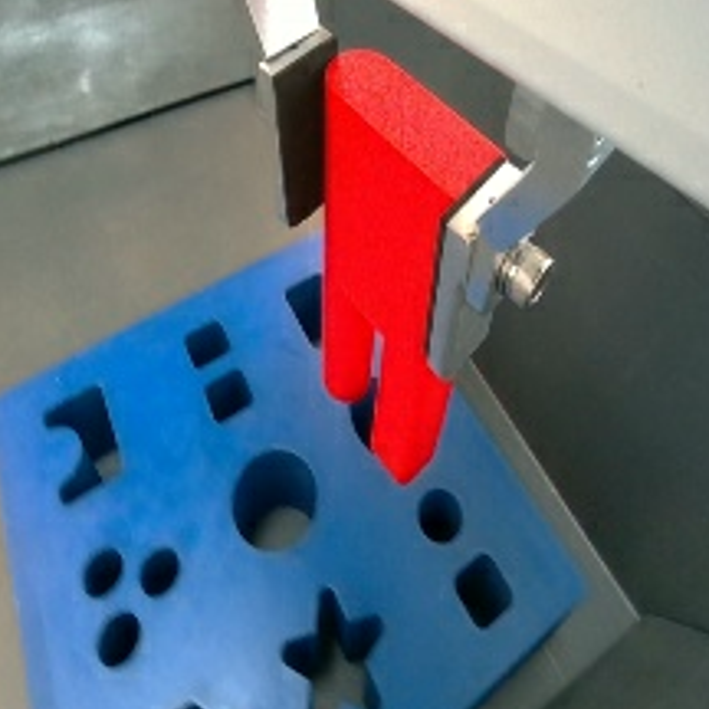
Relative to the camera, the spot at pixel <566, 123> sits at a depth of 8.8 centimeters.
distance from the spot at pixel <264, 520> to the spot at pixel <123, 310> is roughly 17.4 centimeters
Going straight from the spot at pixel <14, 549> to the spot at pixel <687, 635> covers 32.9 centimeters.
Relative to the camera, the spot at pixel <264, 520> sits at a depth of 29.9 centimeters.
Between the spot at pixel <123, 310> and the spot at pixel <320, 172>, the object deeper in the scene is the spot at pixel <123, 310>.
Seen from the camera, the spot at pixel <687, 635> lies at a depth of 25.2 centimeters.
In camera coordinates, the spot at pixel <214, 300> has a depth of 31.9 centimeters.
